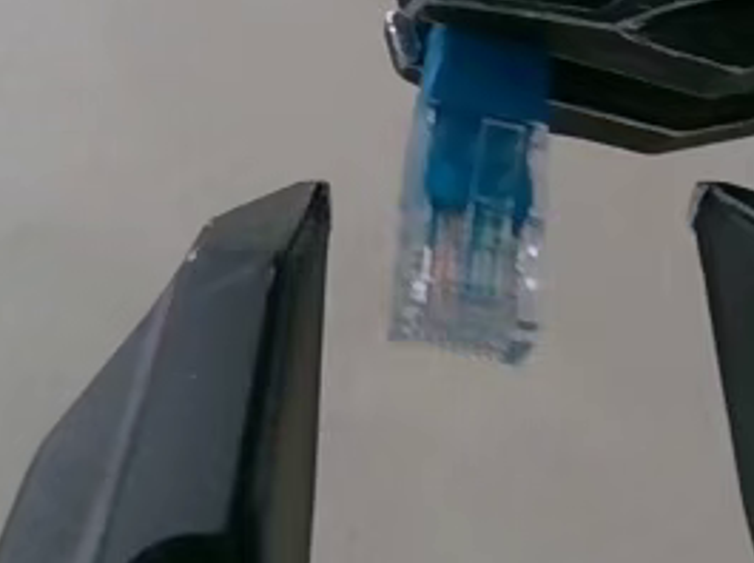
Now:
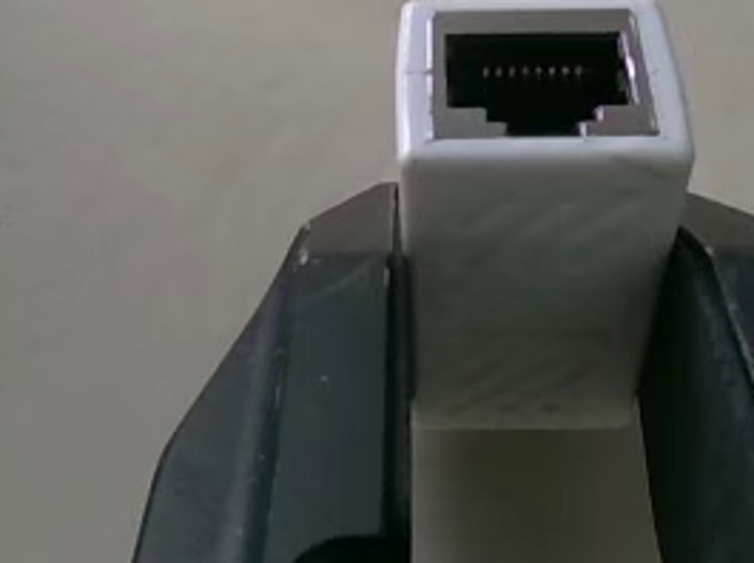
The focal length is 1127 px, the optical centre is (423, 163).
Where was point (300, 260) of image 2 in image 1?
on the gripper
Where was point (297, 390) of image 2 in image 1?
on the gripper
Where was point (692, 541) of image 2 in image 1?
on the gripper
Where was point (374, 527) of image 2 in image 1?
on the gripper
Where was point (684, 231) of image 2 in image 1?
on the gripper
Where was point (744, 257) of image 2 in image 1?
on the gripper
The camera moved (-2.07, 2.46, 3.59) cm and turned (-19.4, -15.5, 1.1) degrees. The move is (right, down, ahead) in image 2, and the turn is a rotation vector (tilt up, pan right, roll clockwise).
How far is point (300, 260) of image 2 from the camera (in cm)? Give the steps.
In image 1: it moves with the camera, so can't triangulate
Depth ~ 8.1 cm
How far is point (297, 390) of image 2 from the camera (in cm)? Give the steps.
In image 1: it moves with the camera, so can't triangulate
Depth ~ 6.9 cm
